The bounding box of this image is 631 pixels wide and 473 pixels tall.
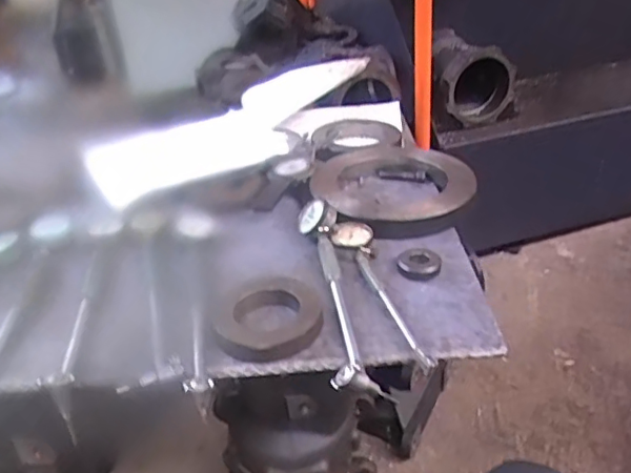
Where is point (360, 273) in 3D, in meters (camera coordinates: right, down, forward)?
(0.054, 0.045, 0.740)

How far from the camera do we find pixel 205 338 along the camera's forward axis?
636 millimetres

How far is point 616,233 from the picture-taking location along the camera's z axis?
1.595 m

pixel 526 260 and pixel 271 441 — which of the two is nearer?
pixel 271 441

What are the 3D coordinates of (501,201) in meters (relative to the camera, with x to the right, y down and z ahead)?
(0.545, -0.103, 1.802)

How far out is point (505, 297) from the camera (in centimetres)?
145.6

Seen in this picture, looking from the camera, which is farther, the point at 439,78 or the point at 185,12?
the point at 185,12

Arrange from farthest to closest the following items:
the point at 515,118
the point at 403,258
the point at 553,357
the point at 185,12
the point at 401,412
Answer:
1. the point at 185,12
2. the point at 515,118
3. the point at 553,357
4. the point at 401,412
5. the point at 403,258

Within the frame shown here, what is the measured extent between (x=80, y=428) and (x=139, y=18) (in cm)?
149.9

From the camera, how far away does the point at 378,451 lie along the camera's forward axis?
3.564 feet

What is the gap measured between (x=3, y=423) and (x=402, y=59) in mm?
1056

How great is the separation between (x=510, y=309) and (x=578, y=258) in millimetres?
277

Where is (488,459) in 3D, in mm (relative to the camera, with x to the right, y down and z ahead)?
(293, 378, 1038)

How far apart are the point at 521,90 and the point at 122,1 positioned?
1351 mm

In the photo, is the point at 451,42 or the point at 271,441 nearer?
the point at 271,441

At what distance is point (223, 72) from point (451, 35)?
59.9 cm

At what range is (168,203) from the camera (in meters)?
0.867

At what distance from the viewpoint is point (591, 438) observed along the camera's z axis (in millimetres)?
1094

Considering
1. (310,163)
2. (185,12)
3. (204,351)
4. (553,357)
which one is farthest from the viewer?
(185,12)

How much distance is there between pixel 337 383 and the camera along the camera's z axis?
57.5 cm

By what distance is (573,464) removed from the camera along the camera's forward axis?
1.047 meters

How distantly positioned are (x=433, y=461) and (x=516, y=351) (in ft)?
1.123

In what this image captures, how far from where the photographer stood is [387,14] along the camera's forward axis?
1499 millimetres
